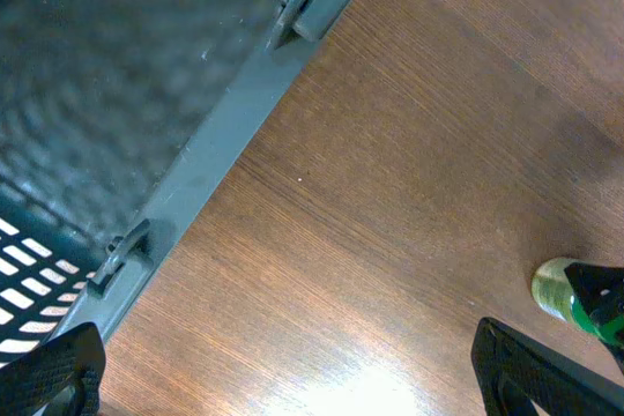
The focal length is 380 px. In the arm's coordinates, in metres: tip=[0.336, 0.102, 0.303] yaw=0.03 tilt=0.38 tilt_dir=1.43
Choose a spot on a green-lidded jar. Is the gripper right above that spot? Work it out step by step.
Green-lidded jar: pixel (552, 294)
Where the gripper would land: (270, 217)
Gap right in the picture ≈ 0.301 m
Gap up in the picture ≈ -0.077 m
Picture right, in the arm's axes = (cos(yaw), sin(yaw)) = (cos(0.03), sin(0.03)) = (1.000, 0.030)
Picture up, in the arm's axes = (-sin(yaw), cos(yaw)) = (-0.030, 1.000)
Move = gap right × picture right + gap up × picture up = 0.301 × (1.000, 0.030) + (-0.077) × (-0.030, 1.000) = (0.303, -0.068) m
Target = tip + move = (0.336, 0.102) + (0.303, -0.068) = (0.639, 0.034) m
Length of the move = √(0.303² + (-0.068)²) = 0.311 m
Lined up (within 0.02 m)? 0.311 ≥ 0.02, so no
